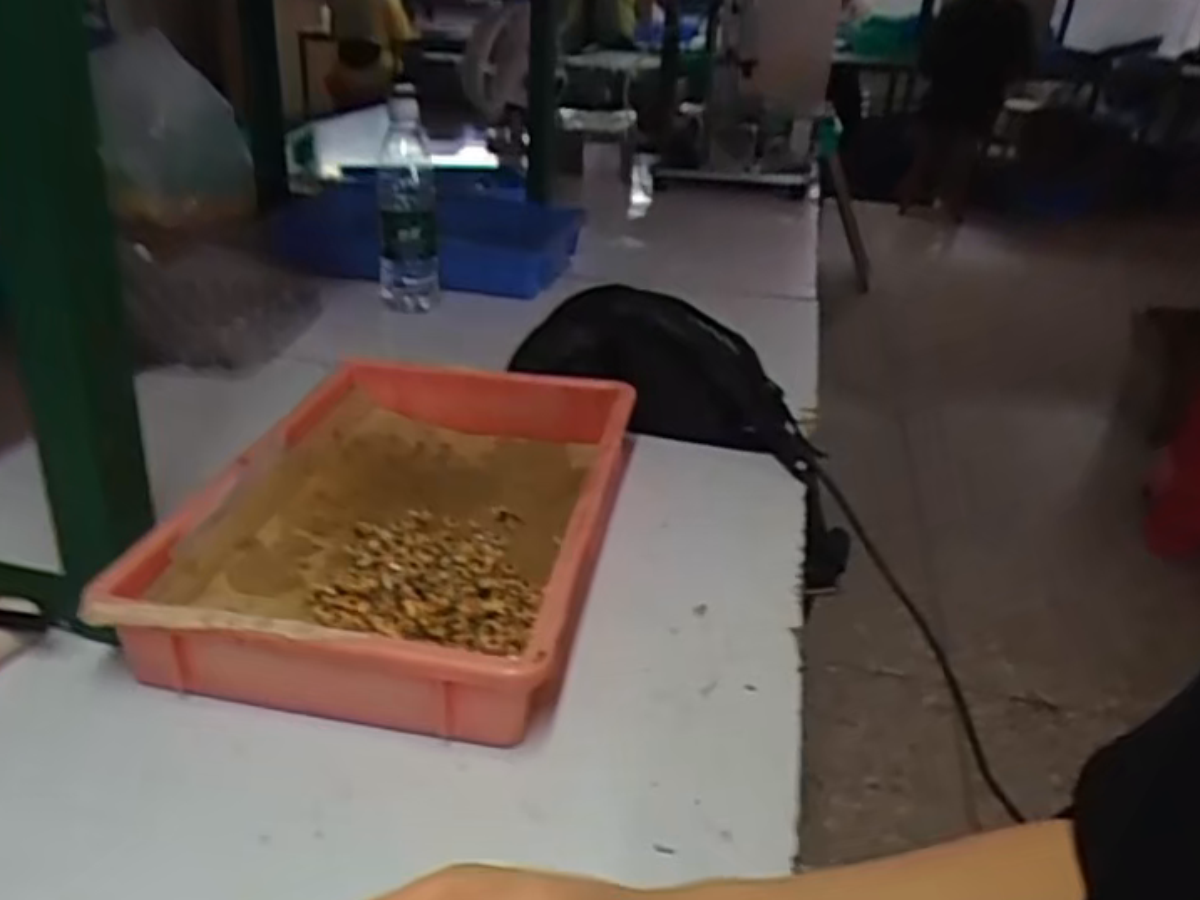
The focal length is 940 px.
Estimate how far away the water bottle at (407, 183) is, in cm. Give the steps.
Edge pixels: (403, 82), (411, 312)
Physical size ≈ 26.4 cm
Apparent size = √((411 - 403)² + (312 - 82)²) = 230 px
Distance = focal length × physical size / apparent size = 940 × 26.4 / 230 = 107.9 cm
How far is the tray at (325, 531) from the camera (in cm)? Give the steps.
Edge pixels: (84, 592), (587, 592)
Physical size ≈ 33.3 cm
Apparent size = 587 - 84 = 503 px
Distance = focal length × physical size / apparent size = 940 × 33.3 / 503 = 62.2 cm
